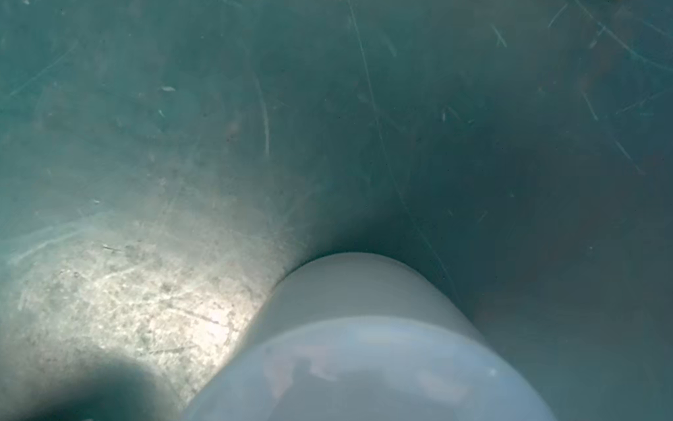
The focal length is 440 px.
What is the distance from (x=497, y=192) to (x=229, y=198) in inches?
3.87

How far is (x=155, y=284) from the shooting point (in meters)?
0.17

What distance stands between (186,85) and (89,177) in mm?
47

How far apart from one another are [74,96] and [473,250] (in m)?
0.15

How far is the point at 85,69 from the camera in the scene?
16.1 cm

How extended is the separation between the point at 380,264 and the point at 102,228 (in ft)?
0.34

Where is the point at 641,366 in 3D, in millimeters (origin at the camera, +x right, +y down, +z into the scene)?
(117, 56, 166)

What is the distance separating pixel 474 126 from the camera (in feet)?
0.53

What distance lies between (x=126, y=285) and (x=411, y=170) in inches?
4.45

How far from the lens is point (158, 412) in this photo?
0.17 m

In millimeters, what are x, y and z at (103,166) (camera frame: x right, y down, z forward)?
(-84, -15, 164)

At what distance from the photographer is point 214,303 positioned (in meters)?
0.17

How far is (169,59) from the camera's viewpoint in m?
0.16

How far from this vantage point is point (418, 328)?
0.07 meters

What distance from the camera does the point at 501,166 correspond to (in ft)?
0.53

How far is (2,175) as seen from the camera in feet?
0.54

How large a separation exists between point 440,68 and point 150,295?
13.2 cm

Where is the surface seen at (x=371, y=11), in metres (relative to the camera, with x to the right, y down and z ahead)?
(0.013, -0.066, 0.158)
